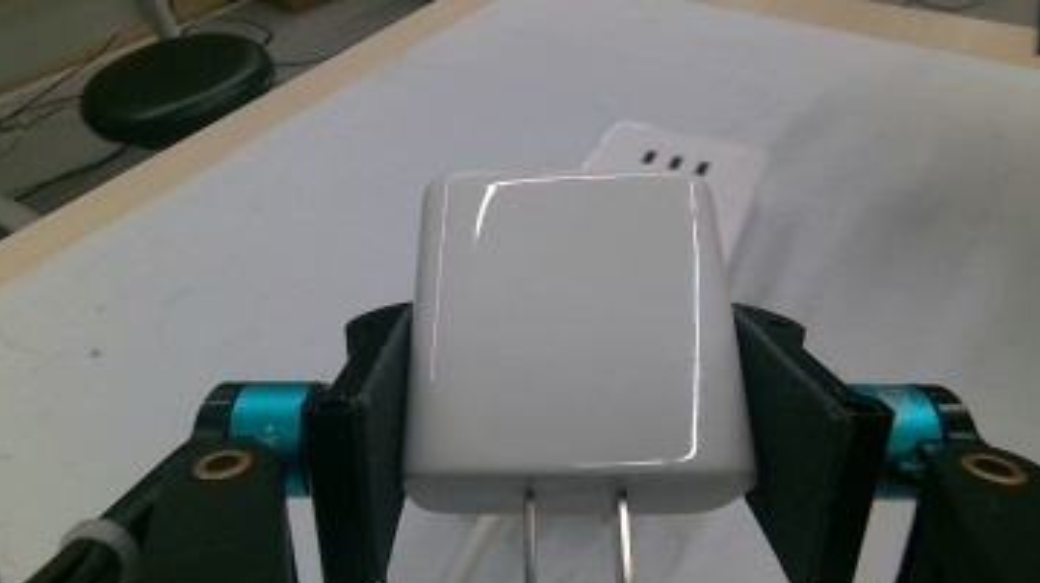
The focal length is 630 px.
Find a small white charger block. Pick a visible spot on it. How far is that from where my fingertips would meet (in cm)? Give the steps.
Where the fingertips would meet: pixel (565, 388), depth ≈ 11.4 cm
Small white charger block: pixel (576, 391), depth ≈ 9.1 cm
Forward = object depth - fingertip depth = 9.1 - 11.4 = -2.3 cm
Right of the fingertips ≈ 0.0 cm
Down from the fingertips ≈ -0.1 cm
Distance = sqrt(forward^2 + right^2 + down^2) = sqrt((-2.3)^2 + 0.0^2 + (-0.1)^2) = 2.3 cm
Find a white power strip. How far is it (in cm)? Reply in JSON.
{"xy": [639, 148], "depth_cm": 33.6}
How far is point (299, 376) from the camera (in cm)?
28.4
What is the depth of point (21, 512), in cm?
24.6
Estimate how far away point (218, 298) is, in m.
0.321
